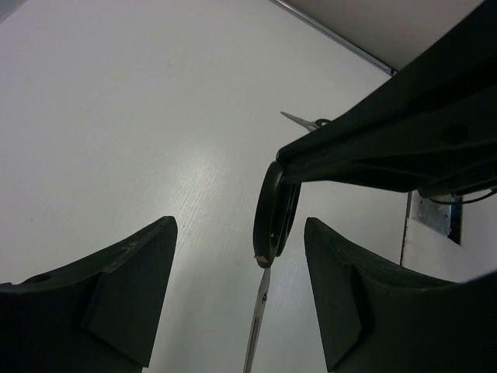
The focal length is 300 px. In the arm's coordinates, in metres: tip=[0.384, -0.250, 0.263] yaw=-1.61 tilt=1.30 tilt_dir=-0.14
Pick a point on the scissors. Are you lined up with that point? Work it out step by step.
Scissors: pixel (296, 120)
Where the gripper would land if lowered straight down: (178, 281)
Gap right in the picture ≈ 0.177 m
Gap up in the picture ≈ 0.273 m
Picture right, in the arm's axes = (cos(yaw), sin(yaw)) = (cos(-1.61), sin(-1.61)) = (-0.039, -0.999)
Picture up, in the arm's axes = (-sin(yaw), cos(yaw)) = (0.999, -0.039)
Move = gap right × picture right + gap up × picture up = 0.177 × (-0.039, -0.999) + 0.273 × (0.999, -0.039) = (0.266, -0.187) m
Target = tip + move = (0.384, -0.250) + (0.266, -0.187) = (0.650, -0.437) m
Distance to move = √(0.266² + (-0.187)²) = 0.325 m
Lined up (within 0.02 m)? 0.325 ≥ 0.02, so no
